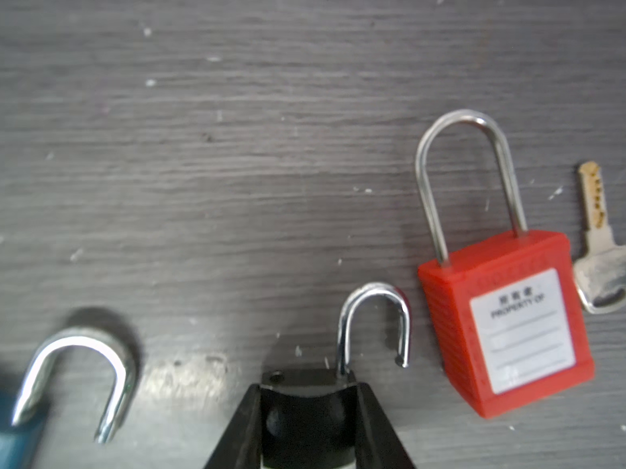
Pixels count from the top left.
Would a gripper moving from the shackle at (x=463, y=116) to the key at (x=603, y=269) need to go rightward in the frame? Yes
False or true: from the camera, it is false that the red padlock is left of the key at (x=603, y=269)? False
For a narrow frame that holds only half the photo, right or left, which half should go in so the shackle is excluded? Left
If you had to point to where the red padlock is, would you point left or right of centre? Right
